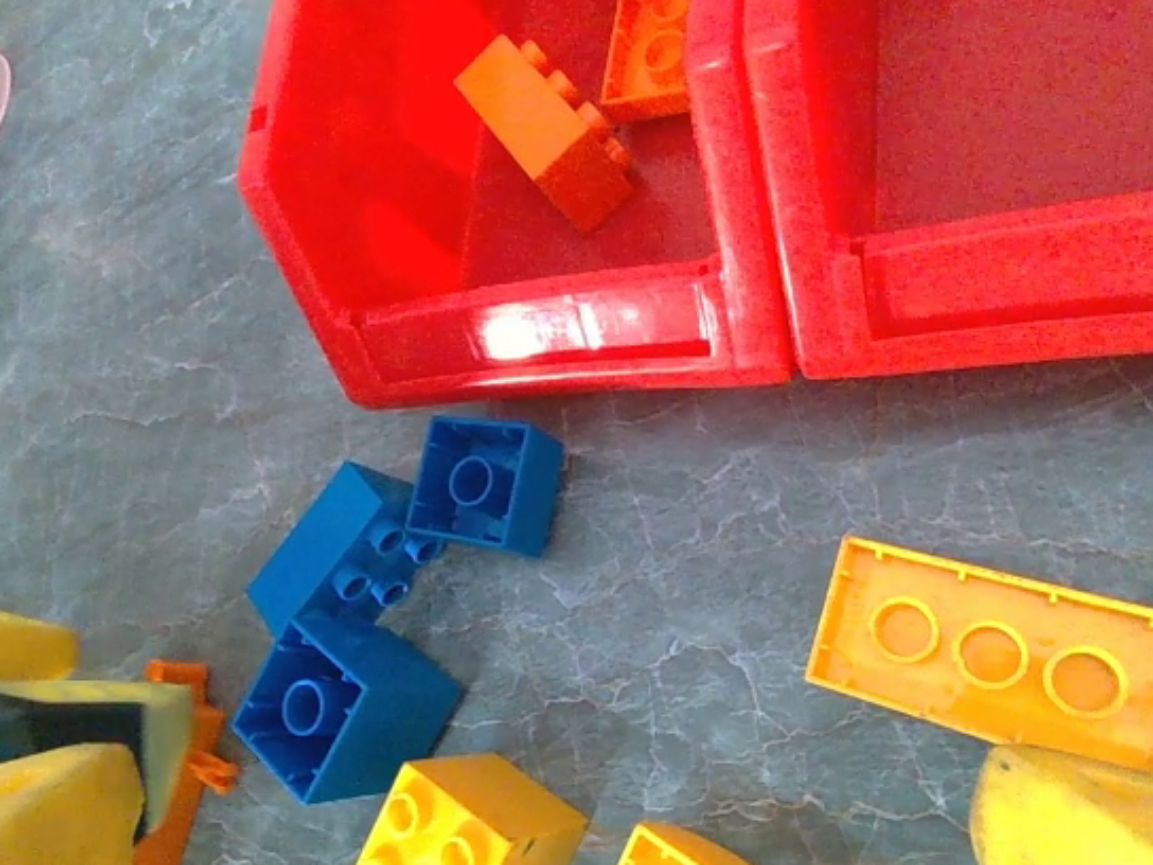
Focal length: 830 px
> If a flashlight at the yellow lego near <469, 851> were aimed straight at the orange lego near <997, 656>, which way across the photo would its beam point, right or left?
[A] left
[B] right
[B] right
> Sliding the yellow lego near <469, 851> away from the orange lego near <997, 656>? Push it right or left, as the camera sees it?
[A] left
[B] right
[A] left
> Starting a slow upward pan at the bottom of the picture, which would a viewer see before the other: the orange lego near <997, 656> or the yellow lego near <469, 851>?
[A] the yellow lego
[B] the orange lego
[A] the yellow lego
